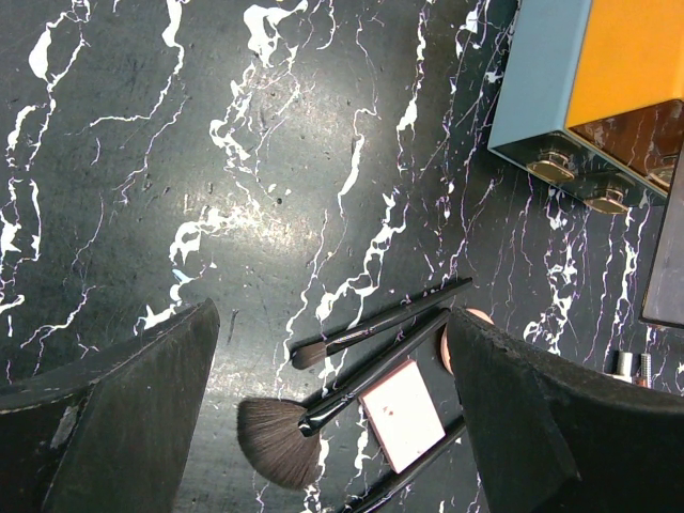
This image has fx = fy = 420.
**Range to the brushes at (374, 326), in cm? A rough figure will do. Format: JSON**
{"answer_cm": 31}

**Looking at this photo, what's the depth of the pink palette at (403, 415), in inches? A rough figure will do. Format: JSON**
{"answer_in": 13}

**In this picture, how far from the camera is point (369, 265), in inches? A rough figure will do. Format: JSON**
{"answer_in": 13}

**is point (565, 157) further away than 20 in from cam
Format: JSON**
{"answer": false}

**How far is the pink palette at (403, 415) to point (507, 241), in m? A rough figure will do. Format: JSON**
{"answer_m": 0.18}

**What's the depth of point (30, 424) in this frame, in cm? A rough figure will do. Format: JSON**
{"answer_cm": 6}

